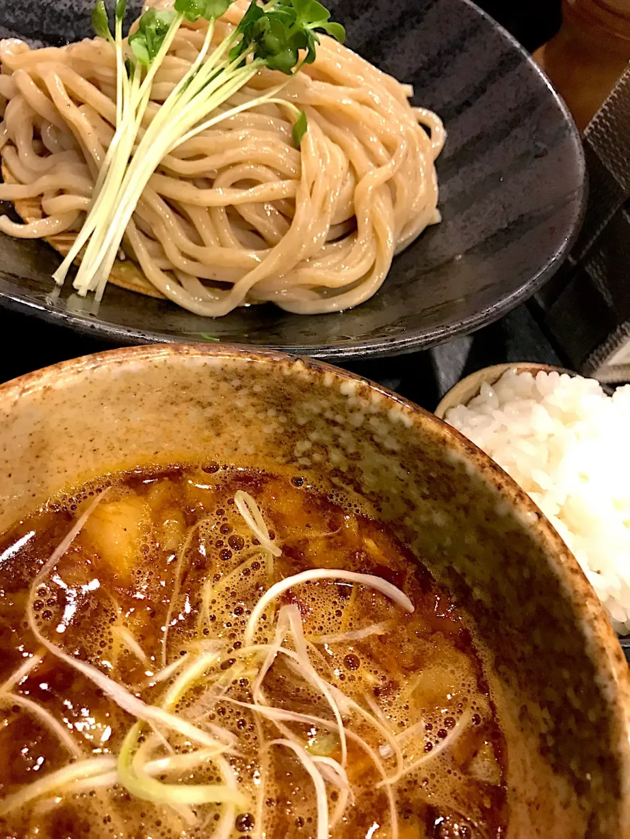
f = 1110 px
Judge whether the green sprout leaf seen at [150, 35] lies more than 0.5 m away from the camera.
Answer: no
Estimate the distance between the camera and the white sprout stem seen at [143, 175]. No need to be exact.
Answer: 0.28 m
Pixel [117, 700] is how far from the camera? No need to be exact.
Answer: 0.20 m
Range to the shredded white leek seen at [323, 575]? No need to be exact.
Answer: 0.21 m
